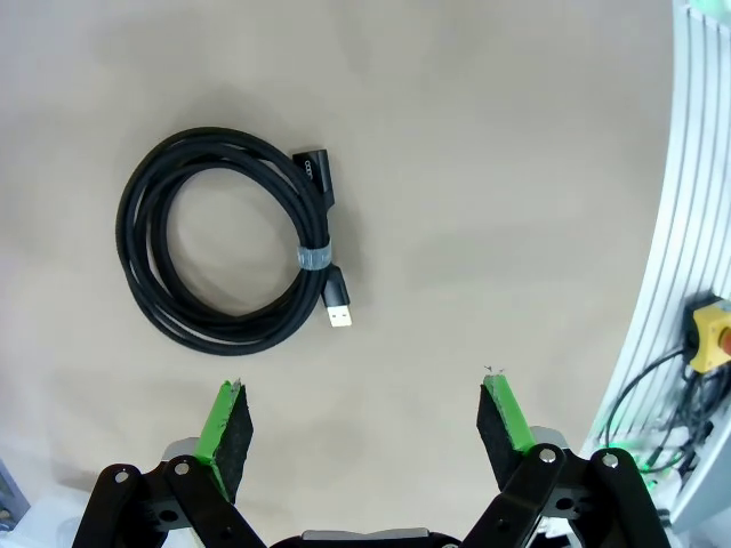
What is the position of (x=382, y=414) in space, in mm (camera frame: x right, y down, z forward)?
(13, 92, 279)

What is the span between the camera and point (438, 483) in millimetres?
313

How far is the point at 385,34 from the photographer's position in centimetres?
18.6

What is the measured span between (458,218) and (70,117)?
0.241m

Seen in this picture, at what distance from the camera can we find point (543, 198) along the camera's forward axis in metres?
0.224

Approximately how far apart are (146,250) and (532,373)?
26.4 cm

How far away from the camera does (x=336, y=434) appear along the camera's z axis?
0.285 m

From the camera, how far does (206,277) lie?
9.21 inches

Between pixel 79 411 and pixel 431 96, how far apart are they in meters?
0.346

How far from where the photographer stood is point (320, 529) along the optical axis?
333 mm

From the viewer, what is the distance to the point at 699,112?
334 mm

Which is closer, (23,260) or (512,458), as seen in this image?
(512,458)

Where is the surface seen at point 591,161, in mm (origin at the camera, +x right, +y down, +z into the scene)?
(137, -73, 215)

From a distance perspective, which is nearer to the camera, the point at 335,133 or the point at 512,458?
the point at 512,458

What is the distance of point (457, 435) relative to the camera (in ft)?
0.955

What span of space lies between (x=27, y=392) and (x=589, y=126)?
0.469 m

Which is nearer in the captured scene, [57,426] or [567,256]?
[567,256]
